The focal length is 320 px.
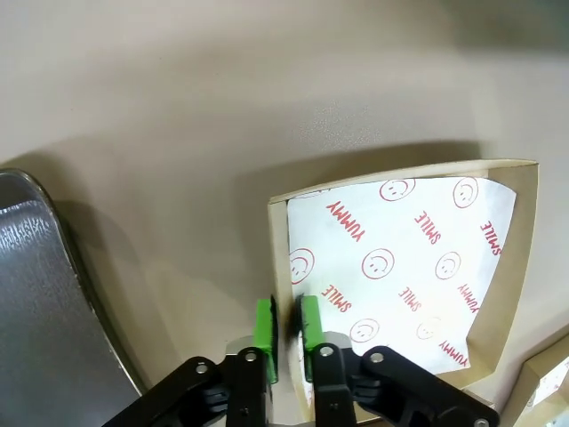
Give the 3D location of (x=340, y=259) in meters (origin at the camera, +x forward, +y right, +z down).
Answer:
(0.152, 0.027, 0.020)

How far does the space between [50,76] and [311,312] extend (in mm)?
169

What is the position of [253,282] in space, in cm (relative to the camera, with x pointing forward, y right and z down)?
(16.0, -1.5, 3.2)

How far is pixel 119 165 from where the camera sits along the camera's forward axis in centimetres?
13.7

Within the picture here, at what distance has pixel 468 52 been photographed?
133 mm

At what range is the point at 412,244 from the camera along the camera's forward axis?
6.05 inches

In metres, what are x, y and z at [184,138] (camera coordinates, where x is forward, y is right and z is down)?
(0.136, -0.044, -0.036)

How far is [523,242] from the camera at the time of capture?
13.6cm

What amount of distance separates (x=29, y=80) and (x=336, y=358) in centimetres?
19.1

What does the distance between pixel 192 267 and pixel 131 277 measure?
3.5 centimetres

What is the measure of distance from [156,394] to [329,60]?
14.6 centimetres

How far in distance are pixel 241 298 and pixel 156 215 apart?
0.060 m

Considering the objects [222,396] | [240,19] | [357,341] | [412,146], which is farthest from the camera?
[357,341]

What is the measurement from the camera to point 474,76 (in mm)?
137

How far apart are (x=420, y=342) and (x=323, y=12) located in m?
0.191

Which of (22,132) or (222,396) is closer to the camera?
(222,396)

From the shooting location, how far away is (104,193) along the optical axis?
0.460 feet

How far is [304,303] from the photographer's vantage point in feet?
0.454

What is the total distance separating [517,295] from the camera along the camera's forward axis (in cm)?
14.3

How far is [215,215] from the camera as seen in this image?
149 mm

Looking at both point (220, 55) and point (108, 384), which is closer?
point (220, 55)

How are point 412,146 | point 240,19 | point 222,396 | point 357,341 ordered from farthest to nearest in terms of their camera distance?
point 357,341 > point 412,146 > point 240,19 > point 222,396
